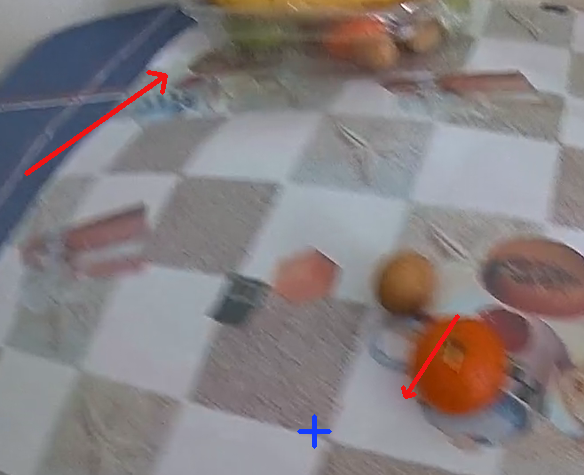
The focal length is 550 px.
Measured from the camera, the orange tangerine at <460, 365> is 180 mm away.
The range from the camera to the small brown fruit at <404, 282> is 213 mm.
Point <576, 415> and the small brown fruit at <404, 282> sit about 87 mm from each other.
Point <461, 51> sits 365 mm from the camera.
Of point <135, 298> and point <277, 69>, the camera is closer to point <135, 298>.
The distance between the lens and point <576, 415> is 183 mm.
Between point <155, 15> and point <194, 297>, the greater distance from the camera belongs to point <155, 15>.
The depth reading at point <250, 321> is 247 mm.
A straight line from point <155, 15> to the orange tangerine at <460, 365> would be 501 mm long.
